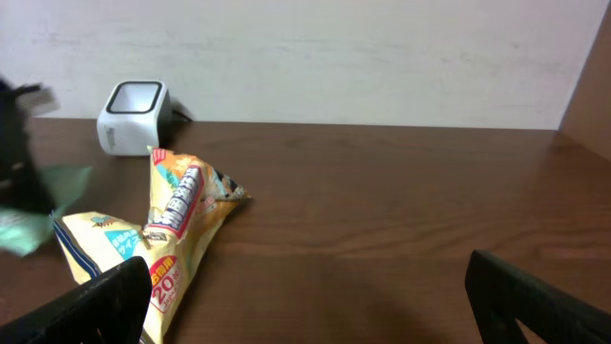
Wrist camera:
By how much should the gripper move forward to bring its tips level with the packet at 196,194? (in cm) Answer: 17.5
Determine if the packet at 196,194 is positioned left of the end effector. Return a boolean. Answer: True
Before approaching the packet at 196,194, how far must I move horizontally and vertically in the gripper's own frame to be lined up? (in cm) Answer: 9.8 left, then 6.6 down
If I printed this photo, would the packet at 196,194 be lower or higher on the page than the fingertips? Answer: Higher
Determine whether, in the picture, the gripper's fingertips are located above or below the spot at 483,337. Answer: Above
